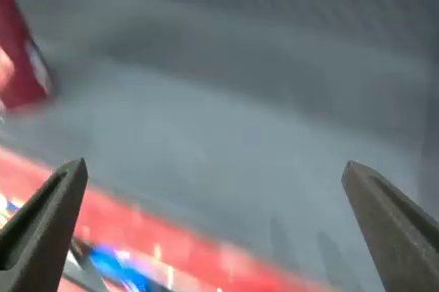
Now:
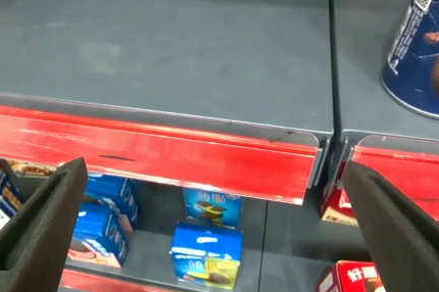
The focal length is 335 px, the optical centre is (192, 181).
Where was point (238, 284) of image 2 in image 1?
out of view
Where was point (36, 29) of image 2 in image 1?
[135, 118]
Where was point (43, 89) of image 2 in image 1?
[131, 189]
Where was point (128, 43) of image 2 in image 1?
[214, 154]
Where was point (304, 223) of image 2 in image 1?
out of view
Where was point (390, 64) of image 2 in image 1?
out of view
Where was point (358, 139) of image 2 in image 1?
out of view
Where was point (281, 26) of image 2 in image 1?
hidden
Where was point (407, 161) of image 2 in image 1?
out of view
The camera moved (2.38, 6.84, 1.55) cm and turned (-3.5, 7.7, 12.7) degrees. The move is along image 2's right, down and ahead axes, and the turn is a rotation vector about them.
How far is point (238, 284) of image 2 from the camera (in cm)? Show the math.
Same point in image 1: out of view, so can't triangulate
Depth: about 54.7 cm
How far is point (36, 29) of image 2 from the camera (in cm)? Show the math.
Same point in image 1: (135, 118)
Lens distortion: small
Corrected for the turn = (135, 118) rotated by (3.5, -7.7, -12.7) degrees = (71, 114)
Parallax in y = 114 - 29 = 85 px
Pixels from centre = 114 - 181 = -67 px
Depth = (focal length * move down - pixels from centre * move ahead) / parallax = (335 * 6.84 - (-67) * 1.55) / 85 = (2291.4 - (-103.85)) / 85 = 2395.25 / 85 = 28.2 cm
